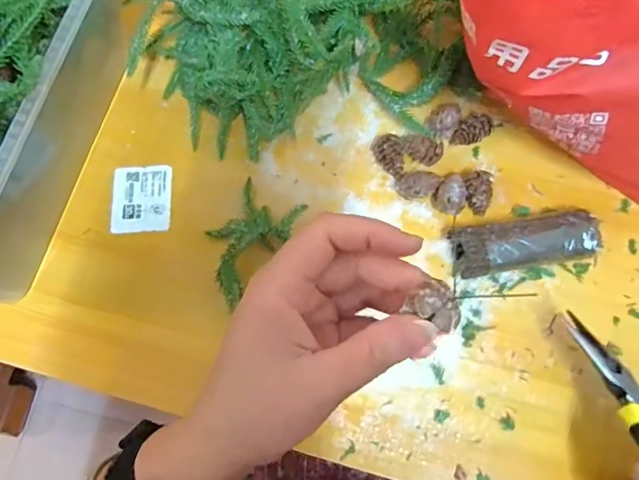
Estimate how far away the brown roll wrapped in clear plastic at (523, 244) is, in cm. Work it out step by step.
Opposite edges: (451, 255), (599, 228)
Physical size ≈ 11.4 cm
Apparent size = sqrt((599 - 451)^2 + (255 - 228)^2) = 150 px
Focal length ≈ 500 px
Depth = focal length * physical size / apparent size = 500 * 11.4 / 150 = 38.0 cm
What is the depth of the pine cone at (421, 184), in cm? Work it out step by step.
Opposite edges: (394, 184), (442, 179)
Physical size ≈ 3.9 cm
Apparent size = sqrt((442 - 394)^2 + (184 - 179)^2) = 48 px
Depth = focal length * physical size / apparent size = 500 * 3.9 / 48 = 40.6 cm
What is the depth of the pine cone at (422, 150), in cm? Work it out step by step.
Opposite edges: (400, 137), (442, 154)
Physical size ≈ 3.7 cm
Apparent size = sqrt((442 - 400)^2 + (154 - 137)^2) = 45 px
Depth = focal length * physical size / apparent size = 500 * 3.7 / 45 = 41.1 cm
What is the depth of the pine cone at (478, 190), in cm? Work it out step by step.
Opposite edges: (477, 170), (482, 216)
Physical size ≈ 3.6 cm
Apparent size = sqrt((482 - 477)^2 + (216 - 170)^2) = 46 px
Depth = focal length * physical size / apparent size = 500 * 3.6 / 46 = 39.1 cm
